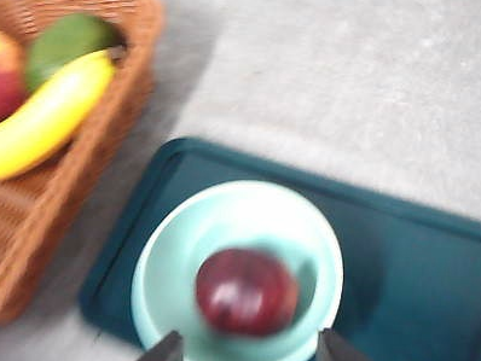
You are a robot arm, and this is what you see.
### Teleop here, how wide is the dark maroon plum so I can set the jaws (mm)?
61

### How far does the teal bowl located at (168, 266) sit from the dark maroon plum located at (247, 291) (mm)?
61

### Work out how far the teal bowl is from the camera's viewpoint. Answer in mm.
340

